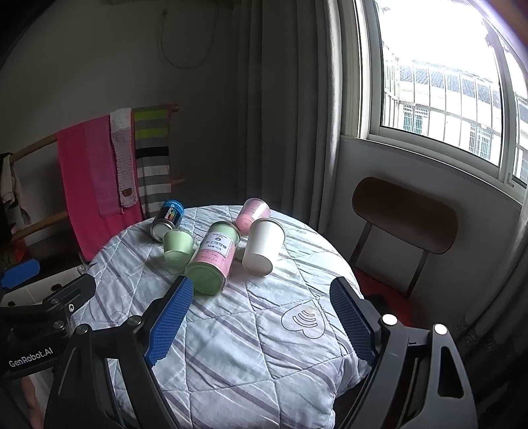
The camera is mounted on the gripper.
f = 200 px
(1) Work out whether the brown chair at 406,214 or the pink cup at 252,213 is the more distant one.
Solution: The brown chair
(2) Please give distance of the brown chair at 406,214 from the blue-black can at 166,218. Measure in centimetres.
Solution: Around 74.6 centimetres
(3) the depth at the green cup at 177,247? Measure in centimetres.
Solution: Around 33.8 centimetres
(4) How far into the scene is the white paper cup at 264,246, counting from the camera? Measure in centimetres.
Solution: Around 33.4 centimetres
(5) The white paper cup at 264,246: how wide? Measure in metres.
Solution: Around 0.059 metres
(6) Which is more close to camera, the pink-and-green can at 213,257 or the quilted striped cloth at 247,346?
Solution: The quilted striped cloth
